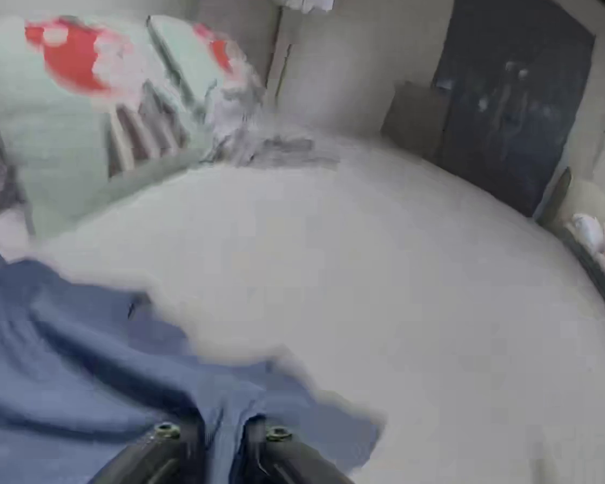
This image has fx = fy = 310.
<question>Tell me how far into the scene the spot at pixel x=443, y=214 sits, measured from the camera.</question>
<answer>It's about 30.0 inches away.</answer>
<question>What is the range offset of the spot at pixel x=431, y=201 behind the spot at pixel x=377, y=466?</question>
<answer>Something like 23.9 inches.</answer>
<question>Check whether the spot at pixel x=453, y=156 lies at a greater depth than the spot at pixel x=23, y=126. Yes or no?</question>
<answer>Yes</answer>
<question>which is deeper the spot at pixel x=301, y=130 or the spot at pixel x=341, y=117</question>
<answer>It's the spot at pixel x=341, y=117.</answer>
